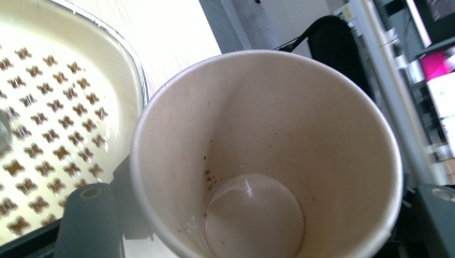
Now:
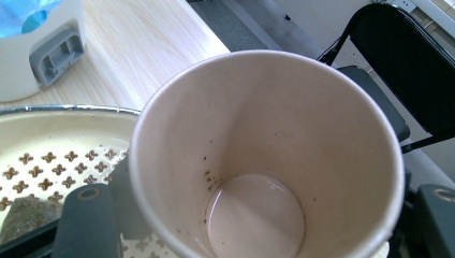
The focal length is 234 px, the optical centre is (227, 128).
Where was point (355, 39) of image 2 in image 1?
[311, 42]
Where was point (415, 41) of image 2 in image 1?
[355, 62]
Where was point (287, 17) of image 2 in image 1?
[257, 0]
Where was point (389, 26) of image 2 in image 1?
[340, 41]
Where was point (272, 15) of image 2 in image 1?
out of view
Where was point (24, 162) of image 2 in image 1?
out of view
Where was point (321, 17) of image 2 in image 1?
[287, 12]
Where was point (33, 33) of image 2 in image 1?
out of view
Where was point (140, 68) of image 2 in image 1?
out of view
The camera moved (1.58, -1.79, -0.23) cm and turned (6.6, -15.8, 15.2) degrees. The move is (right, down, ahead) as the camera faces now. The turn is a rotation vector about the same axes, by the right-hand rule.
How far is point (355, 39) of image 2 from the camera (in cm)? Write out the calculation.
Same point in image 1: (311, 42)
Lens distortion: small
Without the rotation = (311, 42) rotated by (-6.6, 15.8, -15.2) degrees = (361, 33)
Disparity in x = 361 - 355 = 6 px, too small to triangulate
Depth by eye ~ 77.8 cm
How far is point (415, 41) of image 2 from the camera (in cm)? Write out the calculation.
Same point in image 1: (355, 62)
Lens distortion: small
Without the rotation = (355, 62) rotated by (-6.6, 15.8, -15.2) degrees = (424, 34)
Disparity in x = 424 - 415 = 9 px, too small to triangulate
Depth by eye ~ 60.4 cm
